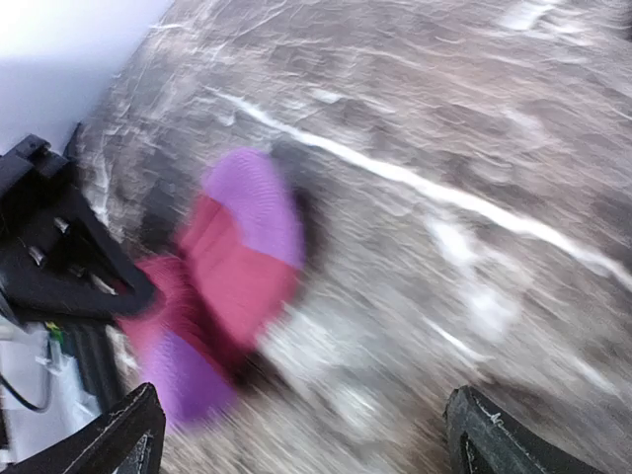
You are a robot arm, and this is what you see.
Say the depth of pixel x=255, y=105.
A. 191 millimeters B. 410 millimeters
A
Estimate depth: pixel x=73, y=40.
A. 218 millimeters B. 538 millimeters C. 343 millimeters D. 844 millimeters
C
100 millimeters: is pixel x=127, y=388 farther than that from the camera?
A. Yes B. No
A
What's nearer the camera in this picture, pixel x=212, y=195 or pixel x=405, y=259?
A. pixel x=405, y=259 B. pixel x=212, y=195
A
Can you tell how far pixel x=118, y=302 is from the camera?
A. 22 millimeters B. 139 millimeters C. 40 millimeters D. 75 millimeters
B
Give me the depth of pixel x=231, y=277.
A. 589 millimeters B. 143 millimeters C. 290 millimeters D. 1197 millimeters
B
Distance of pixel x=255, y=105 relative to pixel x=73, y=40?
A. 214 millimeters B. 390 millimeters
B
